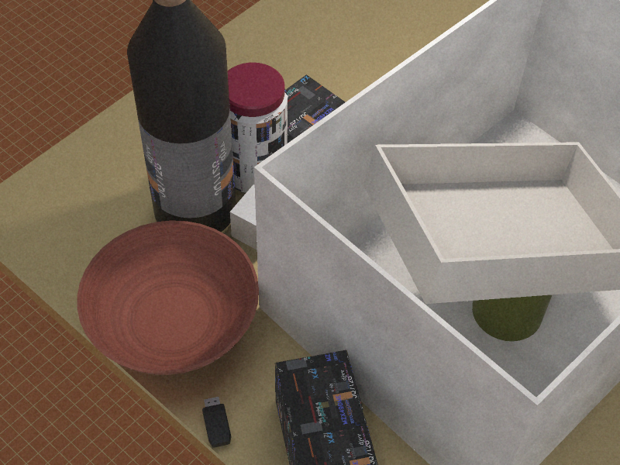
Please estimate how far the jar seen at (x=256, y=118) lies from the plug seen at (x=216, y=422). Round it.
roughly 0.30 meters

Tell me how far into the scene the bowl seen at (x=167, y=297) sits, measured from the camera. Round it.
roughly 1.03 meters

How far apart, point to point, are the tray seen at (x=498, y=218) and the bowl seen at (x=167, y=297)? Round it.
roughly 0.34 meters

